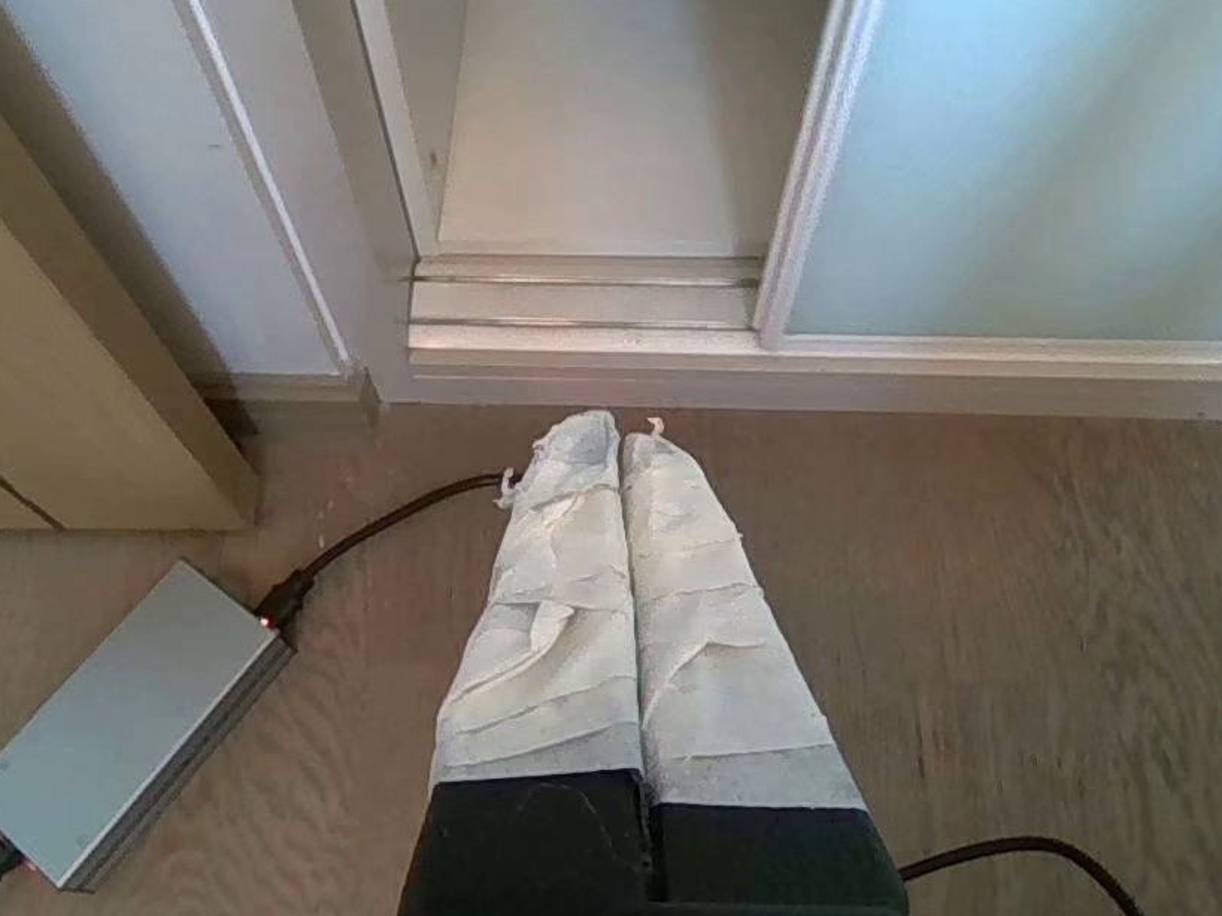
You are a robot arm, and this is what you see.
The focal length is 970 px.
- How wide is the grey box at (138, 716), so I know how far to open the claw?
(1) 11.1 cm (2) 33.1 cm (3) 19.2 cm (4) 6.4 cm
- 1
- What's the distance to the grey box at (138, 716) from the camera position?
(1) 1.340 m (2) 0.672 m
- 2
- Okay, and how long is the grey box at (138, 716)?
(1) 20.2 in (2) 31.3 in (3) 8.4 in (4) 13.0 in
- 3
